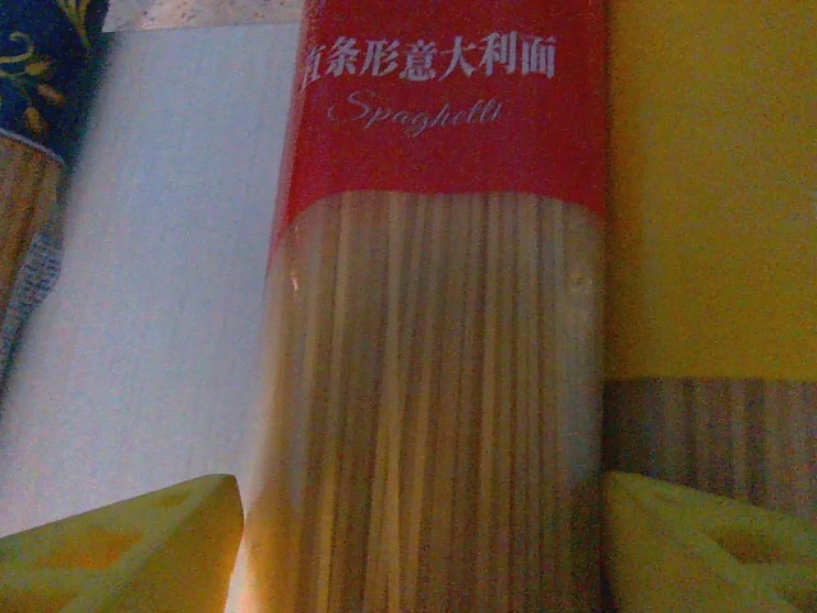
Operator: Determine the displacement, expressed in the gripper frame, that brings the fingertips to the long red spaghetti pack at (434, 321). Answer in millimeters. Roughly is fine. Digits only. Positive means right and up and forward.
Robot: [3, 28, 18]
